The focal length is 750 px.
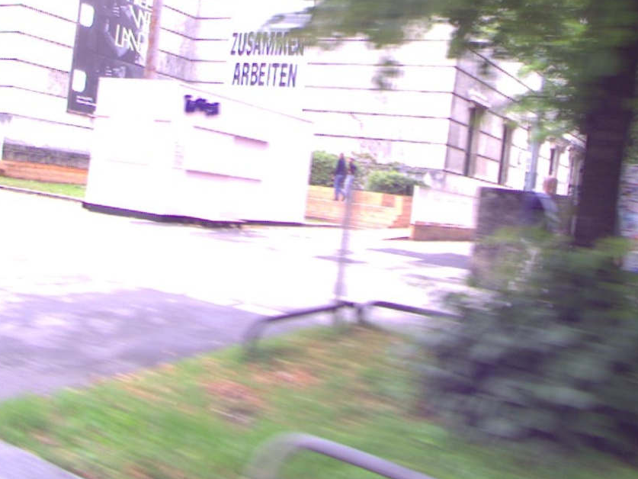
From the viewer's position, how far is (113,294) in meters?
8.02

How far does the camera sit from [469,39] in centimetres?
502

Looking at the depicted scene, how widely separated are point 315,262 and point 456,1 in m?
9.51

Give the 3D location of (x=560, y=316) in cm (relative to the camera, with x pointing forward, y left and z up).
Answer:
(460, -149, -45)

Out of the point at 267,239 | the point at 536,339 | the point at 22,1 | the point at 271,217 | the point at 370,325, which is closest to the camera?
the point at 536,339

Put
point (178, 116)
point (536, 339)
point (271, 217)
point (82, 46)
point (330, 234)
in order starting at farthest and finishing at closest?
point (82, 46)
point (271, 217)
point (330, 234)
point (178, 116)
point (536, 339)

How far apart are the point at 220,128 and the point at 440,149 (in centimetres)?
1605

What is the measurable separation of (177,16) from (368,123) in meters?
12.0

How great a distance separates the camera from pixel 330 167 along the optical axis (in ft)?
94.5

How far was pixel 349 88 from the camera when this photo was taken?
114 feet

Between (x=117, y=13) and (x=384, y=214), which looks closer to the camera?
(x=384, y=214)

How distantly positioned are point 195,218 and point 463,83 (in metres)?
18.7

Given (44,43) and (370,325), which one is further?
(44,43)

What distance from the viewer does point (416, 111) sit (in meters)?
33.0

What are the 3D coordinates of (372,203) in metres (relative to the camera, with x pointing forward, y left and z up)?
(25.13, -1.79, 1.17)

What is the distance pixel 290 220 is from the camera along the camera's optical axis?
70.9 feet

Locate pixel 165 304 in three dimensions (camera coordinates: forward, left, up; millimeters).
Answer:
(7707, 1547, -632)

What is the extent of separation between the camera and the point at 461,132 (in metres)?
33.5

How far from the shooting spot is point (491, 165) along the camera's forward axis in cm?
3733

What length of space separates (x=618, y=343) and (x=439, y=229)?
1999 centimetres

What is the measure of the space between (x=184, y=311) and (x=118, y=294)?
0.91 meters

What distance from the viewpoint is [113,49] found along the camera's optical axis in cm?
3508

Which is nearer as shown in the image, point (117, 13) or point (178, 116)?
point (178, 116)
